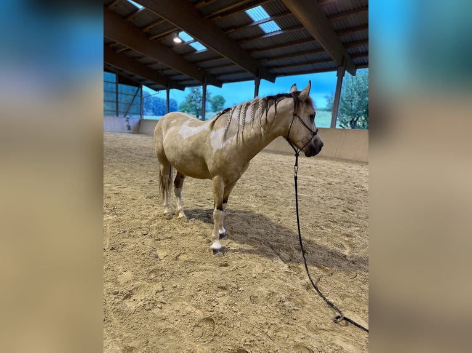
Relative to the camera, the horse @ x=229, y=146 sits at a depth of 2.88 metres.
